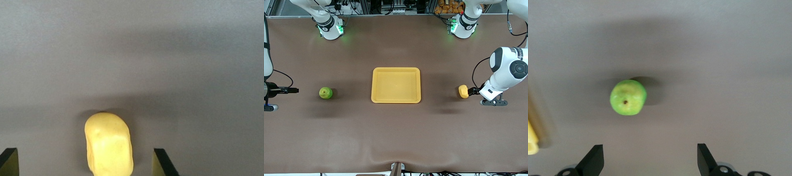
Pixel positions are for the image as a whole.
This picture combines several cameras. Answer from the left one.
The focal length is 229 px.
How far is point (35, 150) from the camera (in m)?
0.295
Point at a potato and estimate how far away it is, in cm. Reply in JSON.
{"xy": [109, 149], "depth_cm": 23.0}
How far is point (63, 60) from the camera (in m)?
0.273
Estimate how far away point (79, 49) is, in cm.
27.0
